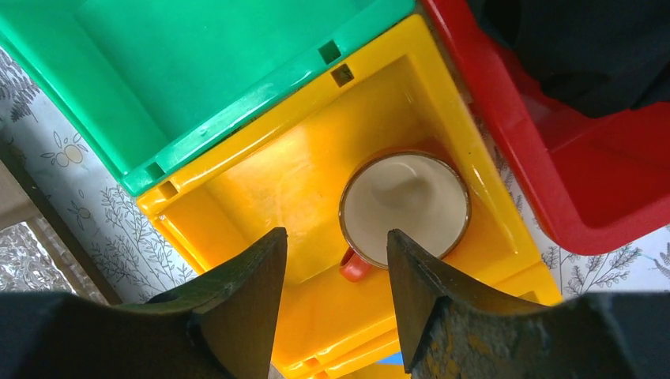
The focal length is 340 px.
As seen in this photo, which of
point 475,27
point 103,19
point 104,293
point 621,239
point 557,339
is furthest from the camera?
point 104,293

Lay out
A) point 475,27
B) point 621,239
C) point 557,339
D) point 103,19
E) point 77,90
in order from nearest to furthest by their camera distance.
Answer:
point 557,339 → point 475,27 → point 621,239 → point 77,90 → point 103,19

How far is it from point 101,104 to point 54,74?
0.91 inches

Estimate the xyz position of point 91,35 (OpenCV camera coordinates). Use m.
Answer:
(-0.146, -0.093, 0.200)

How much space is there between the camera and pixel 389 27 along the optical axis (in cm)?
12.3

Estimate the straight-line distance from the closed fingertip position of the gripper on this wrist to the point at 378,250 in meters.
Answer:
0.037

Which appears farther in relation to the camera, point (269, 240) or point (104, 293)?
point (104, 293)

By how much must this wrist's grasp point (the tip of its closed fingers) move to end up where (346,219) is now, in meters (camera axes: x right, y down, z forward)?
(0.005, -0.005, 0.023)

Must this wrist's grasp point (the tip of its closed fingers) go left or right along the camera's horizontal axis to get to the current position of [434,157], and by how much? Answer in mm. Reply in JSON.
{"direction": "right", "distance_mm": 45}

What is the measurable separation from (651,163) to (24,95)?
1.160 ft

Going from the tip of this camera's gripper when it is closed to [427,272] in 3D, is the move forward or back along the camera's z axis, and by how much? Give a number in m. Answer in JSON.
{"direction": "back", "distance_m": 0.058}

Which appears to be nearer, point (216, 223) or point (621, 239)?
point (621, 239)

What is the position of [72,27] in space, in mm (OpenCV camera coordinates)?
(-151, -95, 192)

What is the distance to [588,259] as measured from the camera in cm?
23.7

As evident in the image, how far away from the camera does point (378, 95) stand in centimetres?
20.2

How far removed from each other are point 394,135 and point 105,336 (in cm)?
18.9

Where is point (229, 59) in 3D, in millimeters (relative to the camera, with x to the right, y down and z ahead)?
(-64, -79, 200)

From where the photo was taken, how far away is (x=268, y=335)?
0.112 m

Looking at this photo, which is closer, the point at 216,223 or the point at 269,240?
the point at 269,240

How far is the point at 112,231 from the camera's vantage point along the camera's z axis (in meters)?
0.245

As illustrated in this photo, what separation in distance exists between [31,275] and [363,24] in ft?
0.786

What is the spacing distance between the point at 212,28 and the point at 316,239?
0.146 m

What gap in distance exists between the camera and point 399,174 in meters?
0.163

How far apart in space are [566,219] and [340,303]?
0.396ft

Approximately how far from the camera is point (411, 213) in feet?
0.554

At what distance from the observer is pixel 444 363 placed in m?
0.070

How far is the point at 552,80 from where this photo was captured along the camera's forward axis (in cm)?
16.8
